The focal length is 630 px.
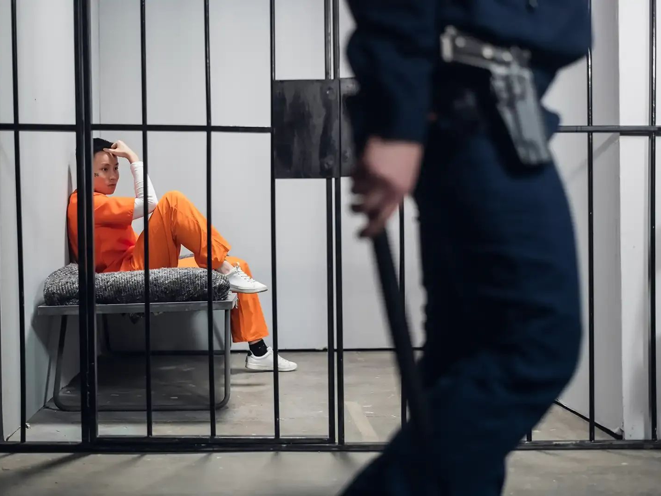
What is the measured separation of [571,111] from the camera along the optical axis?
2.47 metres

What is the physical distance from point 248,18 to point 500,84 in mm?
3236

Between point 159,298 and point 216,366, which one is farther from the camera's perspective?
point 216,366

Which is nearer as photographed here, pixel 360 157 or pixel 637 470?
pixel 360 157

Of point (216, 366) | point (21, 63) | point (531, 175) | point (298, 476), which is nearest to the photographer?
point (531, 175)

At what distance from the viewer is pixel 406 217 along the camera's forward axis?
4053 millimetres

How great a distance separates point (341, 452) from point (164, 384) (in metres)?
1.23

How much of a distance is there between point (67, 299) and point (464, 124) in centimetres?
197

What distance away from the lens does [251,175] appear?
3693mm

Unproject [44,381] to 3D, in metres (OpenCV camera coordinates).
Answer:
(-1.17, 0.55, 2.56)

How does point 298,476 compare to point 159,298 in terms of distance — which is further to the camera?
point 159,298

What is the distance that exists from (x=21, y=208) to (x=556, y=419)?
2.05m

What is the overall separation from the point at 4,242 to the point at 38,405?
0.75 meters

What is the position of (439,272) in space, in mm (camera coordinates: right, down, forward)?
(136, 31, 794)

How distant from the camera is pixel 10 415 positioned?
6.93 feet

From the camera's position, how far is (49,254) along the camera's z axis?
2.70 m

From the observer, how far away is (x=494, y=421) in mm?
703

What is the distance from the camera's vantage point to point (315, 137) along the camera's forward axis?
192 cm

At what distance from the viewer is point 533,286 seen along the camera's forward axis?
0.71 m

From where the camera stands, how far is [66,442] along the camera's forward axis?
1.98 m

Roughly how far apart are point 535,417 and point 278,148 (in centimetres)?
135

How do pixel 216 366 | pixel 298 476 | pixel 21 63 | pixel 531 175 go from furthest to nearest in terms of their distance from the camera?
pixel 216 366, pixel 21 63, pixel 298 476, pixel 531 175

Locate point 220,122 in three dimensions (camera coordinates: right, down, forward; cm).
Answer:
(-65, -74, 372)
